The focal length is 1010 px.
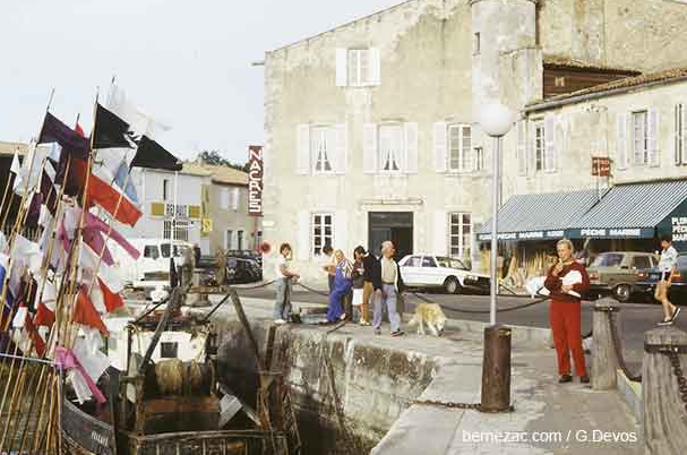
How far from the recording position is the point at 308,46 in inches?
1599

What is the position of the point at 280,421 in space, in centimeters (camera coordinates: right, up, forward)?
(-87, -265, 1381)

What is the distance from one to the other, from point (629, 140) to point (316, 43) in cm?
1396

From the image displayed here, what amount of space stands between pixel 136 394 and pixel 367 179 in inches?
1062

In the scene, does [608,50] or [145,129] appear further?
[608,50]

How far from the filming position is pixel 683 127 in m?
30.2

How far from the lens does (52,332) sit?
11.9m

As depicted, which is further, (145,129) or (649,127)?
(649,127)

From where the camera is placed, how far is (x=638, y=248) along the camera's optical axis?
3072 cm

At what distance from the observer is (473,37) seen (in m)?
38.3

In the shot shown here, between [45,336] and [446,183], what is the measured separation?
27326mm

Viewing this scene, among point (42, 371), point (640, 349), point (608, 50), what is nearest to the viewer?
point (42, 371)

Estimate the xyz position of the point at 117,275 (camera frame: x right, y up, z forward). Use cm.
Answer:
(-280, -59, 1249)

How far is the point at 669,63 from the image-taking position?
4013cm

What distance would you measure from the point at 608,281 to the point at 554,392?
17450 millimetres

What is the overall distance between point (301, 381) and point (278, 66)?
2577 cm

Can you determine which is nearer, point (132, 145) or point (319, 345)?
point (132, 145)

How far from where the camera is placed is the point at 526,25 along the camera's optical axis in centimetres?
3747

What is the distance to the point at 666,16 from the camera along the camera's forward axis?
132 feet

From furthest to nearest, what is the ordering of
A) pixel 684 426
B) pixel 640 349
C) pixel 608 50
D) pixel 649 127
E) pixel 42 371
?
pixel 608 50
pixel 649 127
pixel 640 349
pixel 42 371
pixel 684 426

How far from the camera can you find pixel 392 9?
3928 cm

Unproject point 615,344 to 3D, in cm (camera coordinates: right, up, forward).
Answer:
(293, -126, 1090)

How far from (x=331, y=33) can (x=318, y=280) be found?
32.2 feet
